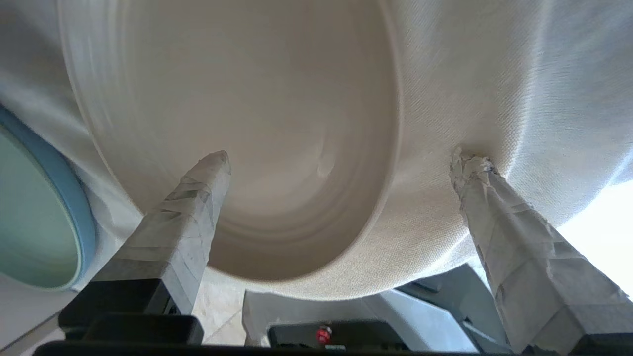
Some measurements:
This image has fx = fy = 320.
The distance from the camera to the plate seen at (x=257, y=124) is eighteen centimetres.
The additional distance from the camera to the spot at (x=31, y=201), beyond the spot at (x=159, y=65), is ten centimetres.
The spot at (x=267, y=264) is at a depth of eighteen centimetres.
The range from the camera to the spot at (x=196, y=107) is eighteen centimetres.
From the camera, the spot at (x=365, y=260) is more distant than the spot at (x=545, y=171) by three centimetres.
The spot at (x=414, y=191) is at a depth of sixteen centimetres.
